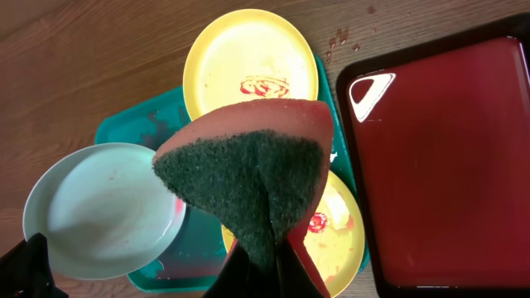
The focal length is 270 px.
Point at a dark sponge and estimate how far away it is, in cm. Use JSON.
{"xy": [243, 176], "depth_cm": 7.7}
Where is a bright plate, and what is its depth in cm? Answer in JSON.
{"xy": [251, 63], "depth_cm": 35.0}
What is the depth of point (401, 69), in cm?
29.7
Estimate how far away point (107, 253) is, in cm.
37.0
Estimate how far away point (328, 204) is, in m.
0.328
